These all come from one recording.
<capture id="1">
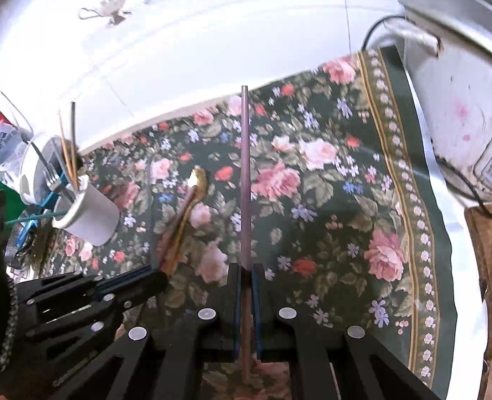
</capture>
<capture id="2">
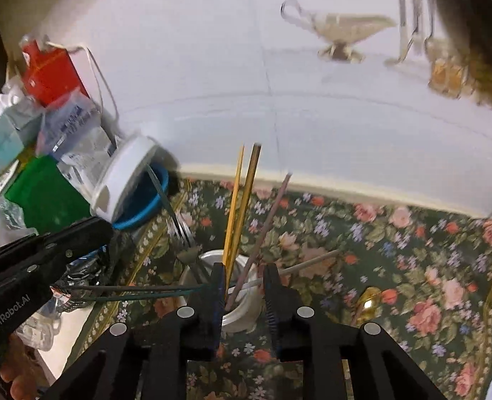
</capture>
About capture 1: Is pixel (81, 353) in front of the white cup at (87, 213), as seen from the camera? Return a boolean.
True
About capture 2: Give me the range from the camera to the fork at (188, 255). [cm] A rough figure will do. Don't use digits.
Twenty-four centimetres.
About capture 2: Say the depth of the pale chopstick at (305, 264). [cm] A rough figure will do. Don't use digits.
Thirty-one centimetres.
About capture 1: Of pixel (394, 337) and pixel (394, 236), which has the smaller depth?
Pixel (394, 337).
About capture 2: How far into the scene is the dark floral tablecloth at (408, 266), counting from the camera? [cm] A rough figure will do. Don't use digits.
Twenty-seven centimetres.
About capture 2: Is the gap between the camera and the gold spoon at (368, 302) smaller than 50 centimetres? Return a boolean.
True
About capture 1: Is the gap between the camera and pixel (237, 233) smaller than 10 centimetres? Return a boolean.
False
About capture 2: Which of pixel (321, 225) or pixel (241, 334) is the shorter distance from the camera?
Pixel (241, 334).
